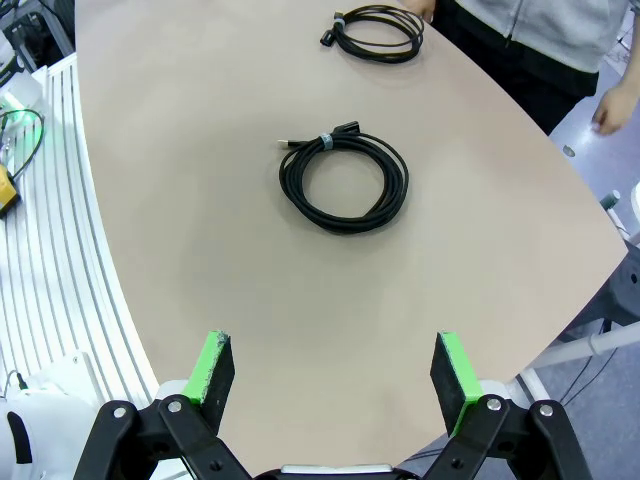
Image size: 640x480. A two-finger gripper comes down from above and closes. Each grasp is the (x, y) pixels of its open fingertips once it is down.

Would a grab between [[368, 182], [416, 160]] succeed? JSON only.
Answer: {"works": true}

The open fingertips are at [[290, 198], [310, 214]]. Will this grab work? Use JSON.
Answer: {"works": false, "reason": "too_narrow"}

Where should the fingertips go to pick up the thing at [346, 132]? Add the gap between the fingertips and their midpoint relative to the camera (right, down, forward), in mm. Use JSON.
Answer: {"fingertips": [[374, 184], [414, 192]], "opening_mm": 47, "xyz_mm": [83, -66, 401]}

